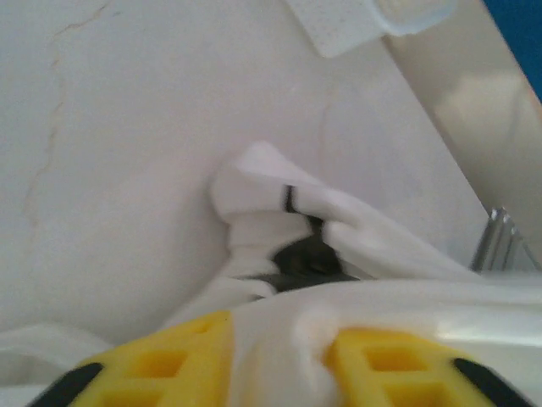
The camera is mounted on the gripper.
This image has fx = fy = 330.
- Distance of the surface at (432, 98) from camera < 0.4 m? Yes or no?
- No.
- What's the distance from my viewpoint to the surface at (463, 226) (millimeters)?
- Somewhere near 519 mm.
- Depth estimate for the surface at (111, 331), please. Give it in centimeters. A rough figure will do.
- It's about 21 cm away.
